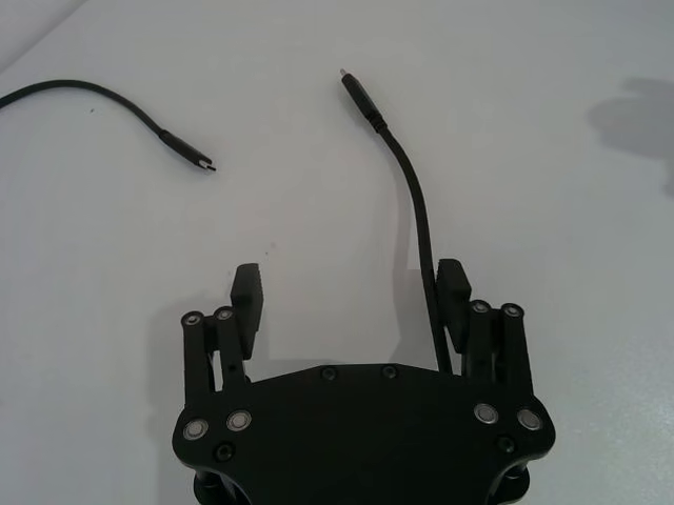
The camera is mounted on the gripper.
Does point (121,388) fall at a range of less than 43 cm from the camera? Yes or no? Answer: Yes.
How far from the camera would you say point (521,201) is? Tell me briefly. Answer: Roughly 17.9 cm from the viewpoint.
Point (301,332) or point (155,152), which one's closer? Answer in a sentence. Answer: It's point (301,332).
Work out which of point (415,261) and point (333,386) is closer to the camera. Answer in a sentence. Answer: It's point (333,386).
